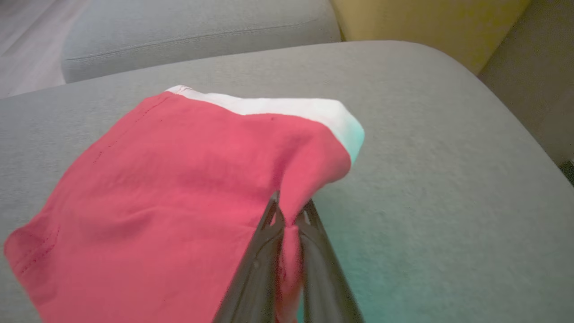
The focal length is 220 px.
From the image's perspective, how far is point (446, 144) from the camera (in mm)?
196

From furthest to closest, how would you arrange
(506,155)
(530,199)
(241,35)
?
(241,35) > (506,155) > (530,199)

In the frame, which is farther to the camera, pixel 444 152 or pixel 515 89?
pixel 515 89

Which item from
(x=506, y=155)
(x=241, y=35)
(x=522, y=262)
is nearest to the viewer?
(x=522, y=262)

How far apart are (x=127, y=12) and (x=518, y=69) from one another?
2.520 ft

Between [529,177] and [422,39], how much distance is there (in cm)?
33.7

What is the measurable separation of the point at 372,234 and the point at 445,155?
103 millimetres

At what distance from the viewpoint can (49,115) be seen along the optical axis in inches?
9.10

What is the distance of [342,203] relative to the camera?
0.17 m

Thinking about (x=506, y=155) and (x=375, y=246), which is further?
(x=506, y=155)

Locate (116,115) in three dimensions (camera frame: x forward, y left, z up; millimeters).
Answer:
(223, 176, 67)

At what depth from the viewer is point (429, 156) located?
188mm

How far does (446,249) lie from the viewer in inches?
5.85

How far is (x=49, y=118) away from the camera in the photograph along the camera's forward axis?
22.9 cm

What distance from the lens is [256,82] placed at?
9.78 inches

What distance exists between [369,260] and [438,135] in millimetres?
140

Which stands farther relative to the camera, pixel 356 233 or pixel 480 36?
pixel 480 36

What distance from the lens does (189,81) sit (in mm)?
255

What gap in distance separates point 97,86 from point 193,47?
18.9 centimetres

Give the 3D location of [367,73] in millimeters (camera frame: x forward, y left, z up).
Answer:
(258, -94, 125)

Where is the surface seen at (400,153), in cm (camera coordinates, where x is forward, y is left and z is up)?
(19.0, -9.8, 2.3)

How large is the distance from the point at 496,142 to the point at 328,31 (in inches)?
14.40

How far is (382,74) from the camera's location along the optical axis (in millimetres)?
257
